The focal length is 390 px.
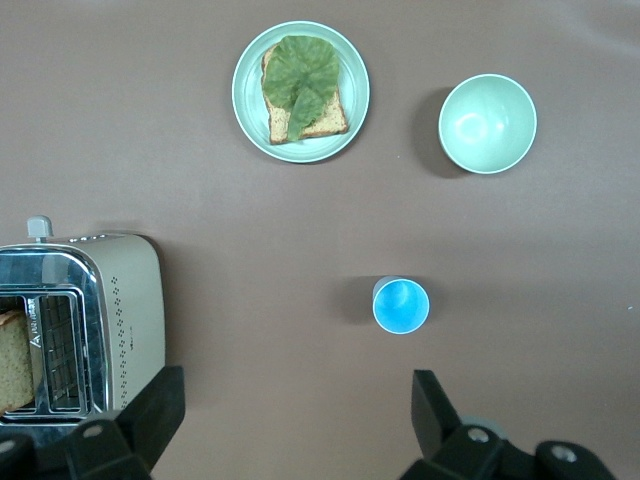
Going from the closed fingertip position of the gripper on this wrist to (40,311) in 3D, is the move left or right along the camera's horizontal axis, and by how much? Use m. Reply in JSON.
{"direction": "left", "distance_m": 0.316}

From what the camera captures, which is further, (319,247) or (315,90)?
(319,247)

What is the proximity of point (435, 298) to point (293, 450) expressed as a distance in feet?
1.130

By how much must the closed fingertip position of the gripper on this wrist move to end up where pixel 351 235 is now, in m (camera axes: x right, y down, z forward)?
(0.055, -0.076, 0.442)

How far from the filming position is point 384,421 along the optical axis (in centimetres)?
63.5

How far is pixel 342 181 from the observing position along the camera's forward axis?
1.961 feet

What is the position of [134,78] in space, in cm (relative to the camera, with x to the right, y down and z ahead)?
(-28.7, -25.2, 58.5)

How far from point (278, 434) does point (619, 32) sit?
81.6cm

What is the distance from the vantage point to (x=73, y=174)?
1.965 ft

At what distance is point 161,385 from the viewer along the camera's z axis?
13.2 centimetres

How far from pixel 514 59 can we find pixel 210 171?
1.611 ft

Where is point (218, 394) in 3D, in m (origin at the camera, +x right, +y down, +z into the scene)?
(-0.171, 0.246, 0.632)

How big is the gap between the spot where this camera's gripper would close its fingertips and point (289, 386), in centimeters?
49.8

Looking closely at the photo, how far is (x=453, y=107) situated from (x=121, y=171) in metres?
0.512

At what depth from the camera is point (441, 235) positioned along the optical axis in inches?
23.81

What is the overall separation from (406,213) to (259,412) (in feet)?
1.317

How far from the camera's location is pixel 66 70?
584 mm

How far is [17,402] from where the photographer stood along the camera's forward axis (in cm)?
44.2

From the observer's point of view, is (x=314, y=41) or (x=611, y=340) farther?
(x=611, y=340)

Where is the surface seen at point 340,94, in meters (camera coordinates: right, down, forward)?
(0.026, -0.223, 0.574)

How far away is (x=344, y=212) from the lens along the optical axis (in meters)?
0.602

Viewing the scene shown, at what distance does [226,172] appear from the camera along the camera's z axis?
0.598m

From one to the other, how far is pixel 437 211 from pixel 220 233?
340 mm

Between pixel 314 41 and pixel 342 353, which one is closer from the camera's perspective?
pixel 314 41

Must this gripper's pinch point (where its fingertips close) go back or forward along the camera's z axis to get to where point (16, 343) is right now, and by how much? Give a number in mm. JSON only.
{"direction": "forward", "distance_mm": 274}
